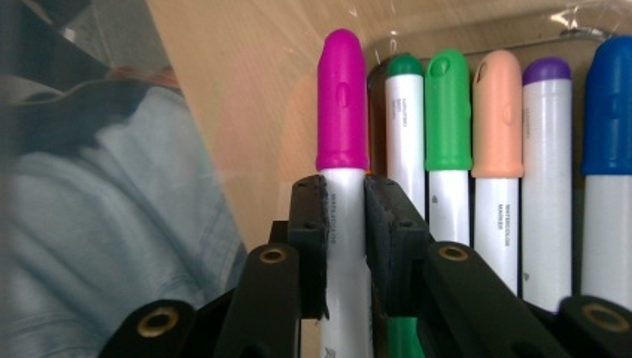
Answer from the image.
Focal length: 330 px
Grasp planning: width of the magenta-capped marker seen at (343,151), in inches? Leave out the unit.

0.6

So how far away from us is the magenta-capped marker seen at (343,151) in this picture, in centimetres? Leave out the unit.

9.5

